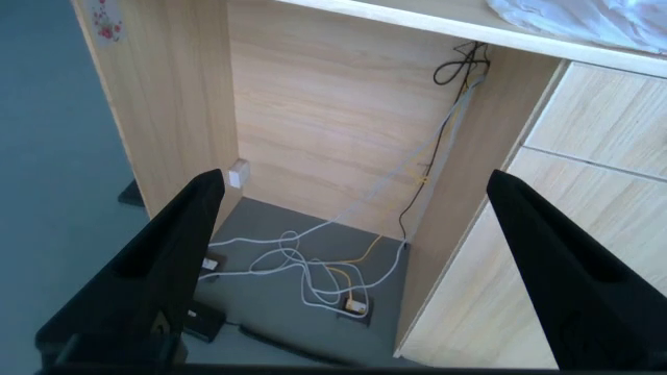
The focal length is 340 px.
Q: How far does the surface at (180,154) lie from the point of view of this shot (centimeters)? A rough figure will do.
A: roughly 87 cm
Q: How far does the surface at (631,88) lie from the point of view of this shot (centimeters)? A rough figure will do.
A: roughly 41 cm
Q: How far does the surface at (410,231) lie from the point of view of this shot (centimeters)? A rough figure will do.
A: roughly 127 cm
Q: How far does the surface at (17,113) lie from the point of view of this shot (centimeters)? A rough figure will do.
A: roughly 168 cm
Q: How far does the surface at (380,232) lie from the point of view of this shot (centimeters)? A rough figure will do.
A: roughly 132 cm
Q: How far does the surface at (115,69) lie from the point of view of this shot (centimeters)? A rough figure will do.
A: roughly 60 cm
